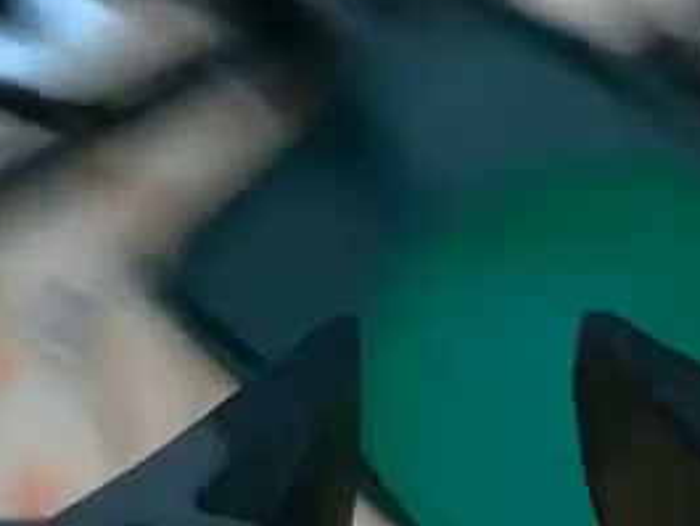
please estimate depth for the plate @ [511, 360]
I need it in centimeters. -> 51.8 cm
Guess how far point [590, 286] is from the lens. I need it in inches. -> 20.8 in
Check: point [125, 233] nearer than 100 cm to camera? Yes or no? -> Yes
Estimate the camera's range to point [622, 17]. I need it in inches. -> 25.9 in
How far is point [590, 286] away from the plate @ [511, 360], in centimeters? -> 6.9 cm
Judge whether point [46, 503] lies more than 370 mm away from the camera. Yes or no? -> Yes
